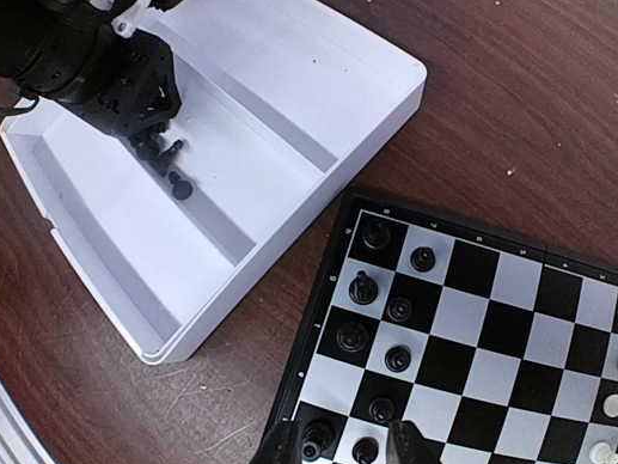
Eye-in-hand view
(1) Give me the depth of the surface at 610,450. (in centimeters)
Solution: The camera is separated from the surface at 610,450 by 19.0 cm.
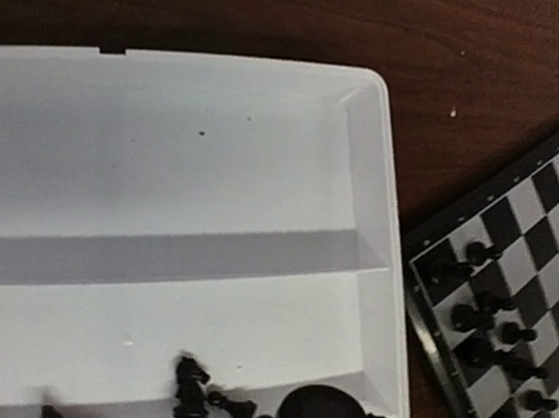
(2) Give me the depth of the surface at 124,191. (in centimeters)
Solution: The camera is separated from the surface at 124,191 by 22.4 cm.
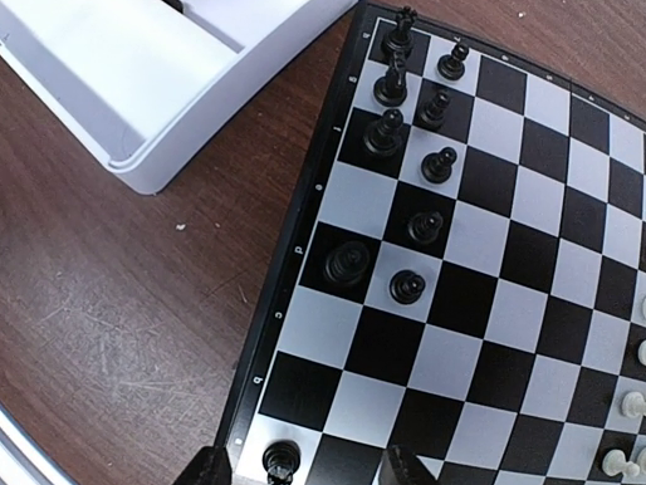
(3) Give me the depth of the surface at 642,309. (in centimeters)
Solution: The camera is separated from the surface at 642,309 by 20.4 cm.
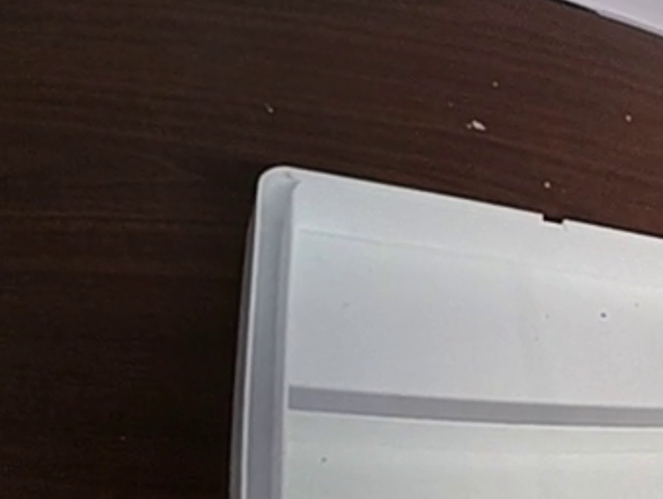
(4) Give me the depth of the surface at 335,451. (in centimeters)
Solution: The camera is separated from the surface at 335,451 by 25.5 cm.
